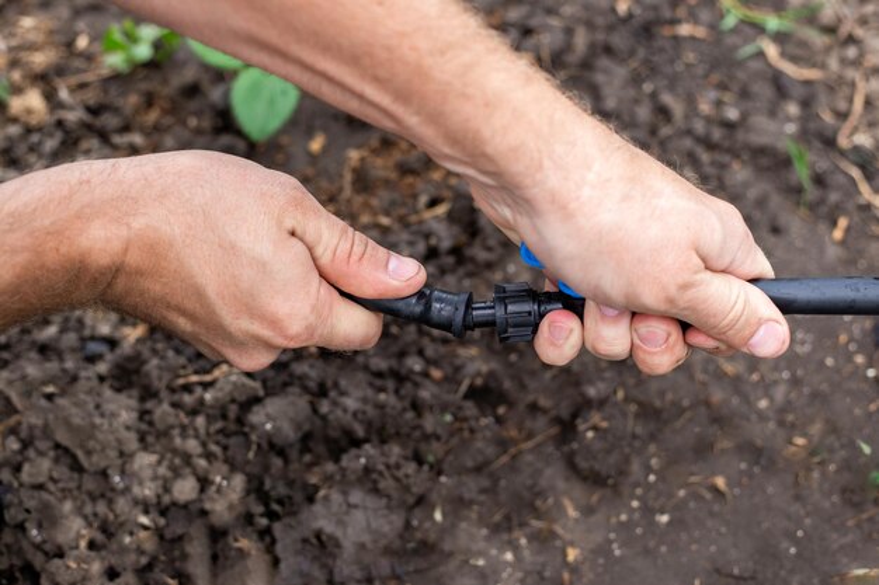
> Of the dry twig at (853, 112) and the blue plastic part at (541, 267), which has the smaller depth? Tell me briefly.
Should be the blue plastic part.
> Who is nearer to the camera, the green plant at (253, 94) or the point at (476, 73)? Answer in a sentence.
Pretty sure it's the point at (476, 73).
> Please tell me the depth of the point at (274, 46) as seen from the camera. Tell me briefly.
53.8 centimetres or so.
